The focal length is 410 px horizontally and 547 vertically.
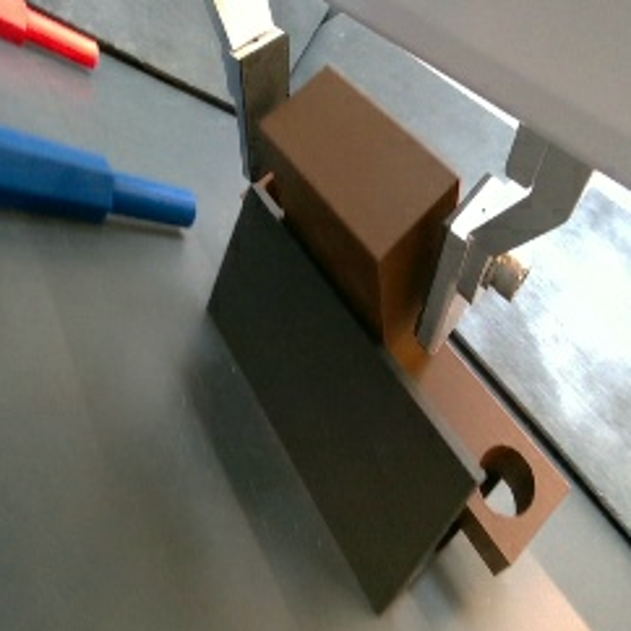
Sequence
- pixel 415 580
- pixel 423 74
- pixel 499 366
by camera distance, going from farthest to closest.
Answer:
pixel 423 74 > pixel 499 366 > pixel 415 580

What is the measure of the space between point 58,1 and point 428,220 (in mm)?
361

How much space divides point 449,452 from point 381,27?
85mm

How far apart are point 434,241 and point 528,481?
0.08 metres

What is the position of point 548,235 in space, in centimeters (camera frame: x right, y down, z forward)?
(21.8, -5.6, 37.9)

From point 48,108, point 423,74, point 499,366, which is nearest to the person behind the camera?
point 48,108

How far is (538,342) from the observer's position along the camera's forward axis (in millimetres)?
335

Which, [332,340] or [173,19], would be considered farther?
[173,19]

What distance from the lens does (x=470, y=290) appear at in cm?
14.3

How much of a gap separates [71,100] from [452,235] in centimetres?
25.0

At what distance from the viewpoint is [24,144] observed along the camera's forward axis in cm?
15.4

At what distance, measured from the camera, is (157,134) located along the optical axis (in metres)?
0.30

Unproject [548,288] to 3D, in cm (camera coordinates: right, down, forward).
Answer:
(20.5, -1.8, 35.6)

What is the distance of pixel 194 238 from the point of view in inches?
8.89

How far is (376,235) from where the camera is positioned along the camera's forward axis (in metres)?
0.11

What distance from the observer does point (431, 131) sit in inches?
18.04

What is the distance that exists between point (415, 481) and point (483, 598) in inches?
2.81

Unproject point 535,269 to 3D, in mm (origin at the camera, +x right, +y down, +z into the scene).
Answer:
(198, -31, 365)

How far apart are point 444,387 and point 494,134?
360 millimetres

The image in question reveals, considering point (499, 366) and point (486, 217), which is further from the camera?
point (499, 366)

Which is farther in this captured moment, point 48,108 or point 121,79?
point 121,79

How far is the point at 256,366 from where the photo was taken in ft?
0.54

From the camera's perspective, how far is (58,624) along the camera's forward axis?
0.08 m
